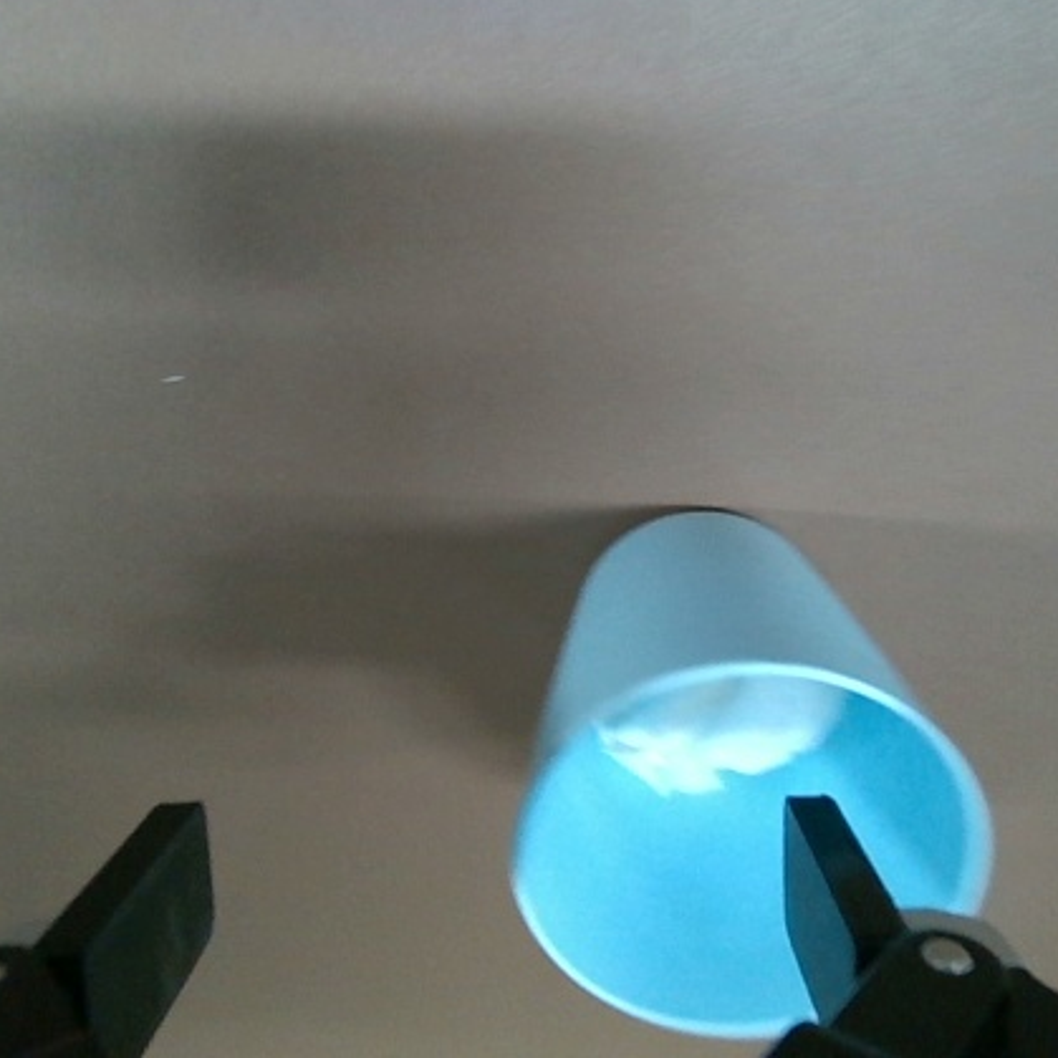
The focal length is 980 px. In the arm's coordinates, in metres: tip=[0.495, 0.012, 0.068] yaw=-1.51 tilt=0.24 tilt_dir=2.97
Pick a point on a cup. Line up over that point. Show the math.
Cup: at (640, 849)
Going straight down, the gripper lands at: (533, 594)
Error right in the image ≈ 0.024 m
Error up in the image ≈ -0.035 m
Image right, in the arm's axes = (cos(yaw), sin(yaw)) = (cos(-1.51), sin(-1.51)) = (0.061, -0.998)
Image up, in the arm's axes = (-sin(yaw), cos(yaw)) = (0.998, 0.061)
Move = error right * image right + error up * image up = 0.024 * (0.061, -0.998) + (-0.035) * (0.998, 0.061) = (-0.033, -0.026) m
Target = tip + move = (0.495, 0.012) + (-0.033, -0.026) = (0.462, -0.014) m
Length of the move = sqrt((-0.033)^2 + (-0.026)^2) = 0.042 m
Lined up before the move (within 0.02 m)? 0.042 >= 0.02, so no
